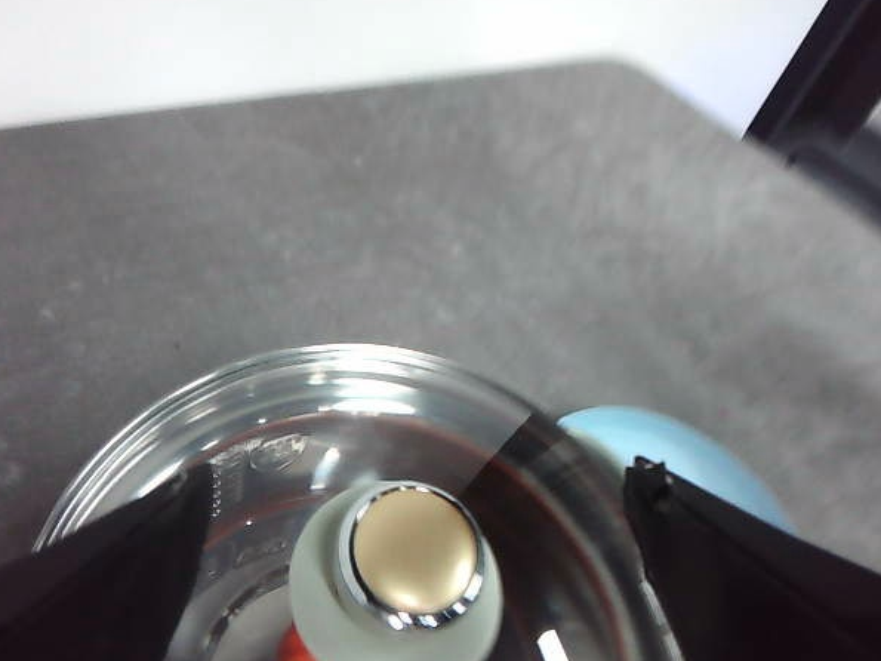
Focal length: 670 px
claw tip to the lid located at (391,427) distance: 19.5cm
